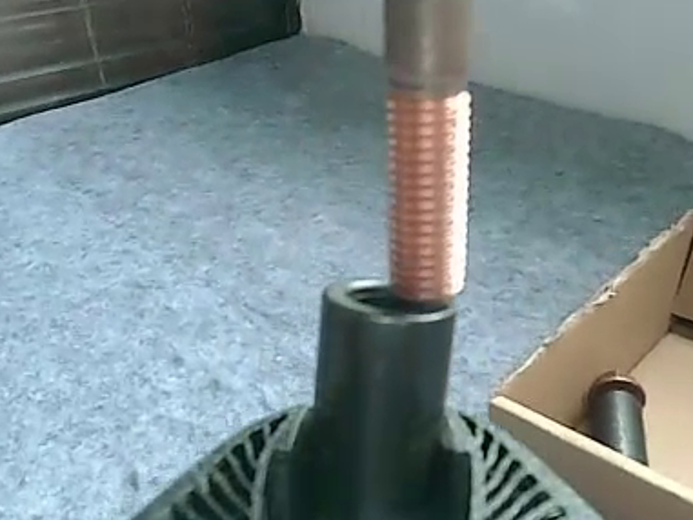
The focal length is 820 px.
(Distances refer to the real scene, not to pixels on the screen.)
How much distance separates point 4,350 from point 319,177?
0.206 m

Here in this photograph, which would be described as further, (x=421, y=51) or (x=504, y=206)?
(x=504, y=206)

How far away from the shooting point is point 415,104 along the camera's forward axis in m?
0.101

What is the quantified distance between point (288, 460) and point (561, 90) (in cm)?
51.3

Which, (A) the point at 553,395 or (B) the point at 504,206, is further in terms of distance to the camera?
(B) the point at 504,206

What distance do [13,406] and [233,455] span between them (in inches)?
10.72

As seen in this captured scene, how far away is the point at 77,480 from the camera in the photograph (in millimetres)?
306

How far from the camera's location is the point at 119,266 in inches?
17.33

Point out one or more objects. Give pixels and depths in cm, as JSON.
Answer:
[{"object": "black cylindrical sleeve", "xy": [386, 420], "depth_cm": 10.1}]

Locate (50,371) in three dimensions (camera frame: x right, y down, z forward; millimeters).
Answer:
(-126, 48, 366)

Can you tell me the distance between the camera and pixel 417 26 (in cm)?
9.8

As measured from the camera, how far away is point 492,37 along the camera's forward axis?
1.975ft

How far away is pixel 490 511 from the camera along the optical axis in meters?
0.095

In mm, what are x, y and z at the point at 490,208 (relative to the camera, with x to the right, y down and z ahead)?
(80, -29, 452)

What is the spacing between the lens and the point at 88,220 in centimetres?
49.0

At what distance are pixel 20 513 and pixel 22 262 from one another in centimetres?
18.8

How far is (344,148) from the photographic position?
0.545 m
